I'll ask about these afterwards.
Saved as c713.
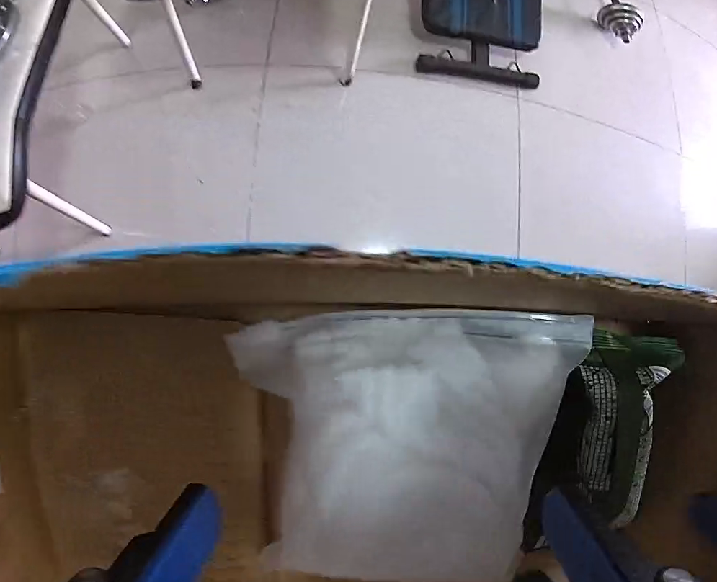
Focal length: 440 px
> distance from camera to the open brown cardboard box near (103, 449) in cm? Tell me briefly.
Estimated at 16.0 centimeters.
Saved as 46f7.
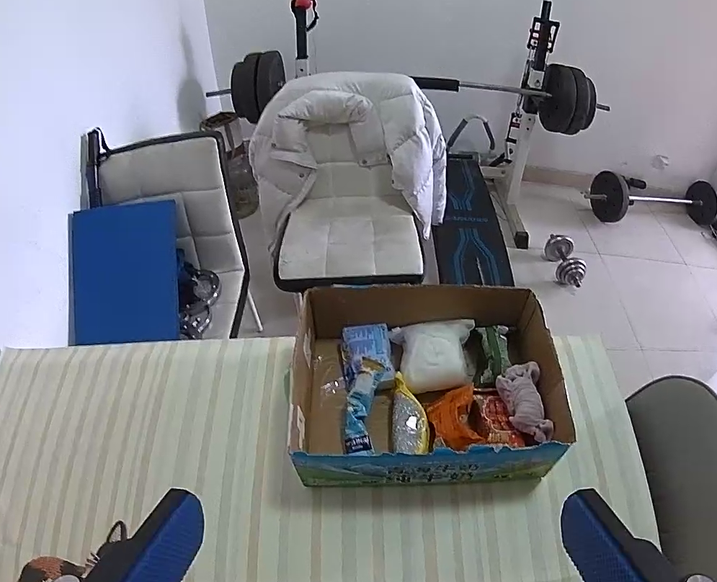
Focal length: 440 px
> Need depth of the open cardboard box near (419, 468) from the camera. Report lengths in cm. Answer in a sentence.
It's 47.2 centimeters away.
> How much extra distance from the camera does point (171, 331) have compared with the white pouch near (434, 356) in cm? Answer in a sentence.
It's 44.3 centimeters farther away.
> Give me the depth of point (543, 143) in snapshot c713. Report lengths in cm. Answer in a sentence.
It's roughly 95.4 centimeters from the lens.
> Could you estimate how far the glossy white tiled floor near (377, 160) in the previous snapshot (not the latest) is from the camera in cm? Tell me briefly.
90.3 centimeters from the camera.
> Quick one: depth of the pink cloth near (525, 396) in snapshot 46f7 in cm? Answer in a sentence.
The camera is 53.3 centimeters from the pink cloth near (525, 396) in snapshot 46f7.
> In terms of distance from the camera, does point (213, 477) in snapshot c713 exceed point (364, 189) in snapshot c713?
No
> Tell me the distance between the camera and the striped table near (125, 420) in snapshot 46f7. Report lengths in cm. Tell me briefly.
59.7 centimeters or so.
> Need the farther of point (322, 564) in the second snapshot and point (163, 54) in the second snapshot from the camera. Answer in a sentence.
Point (163, 54) in the second snapshot is further away.
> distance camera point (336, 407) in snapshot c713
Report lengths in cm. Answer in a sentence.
Point (336, 407) in snapshot c713 sits about 12.6 centimeters away.
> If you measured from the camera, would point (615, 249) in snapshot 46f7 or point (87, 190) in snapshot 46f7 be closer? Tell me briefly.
Closer: point (87, 190) in snapshot 46f7
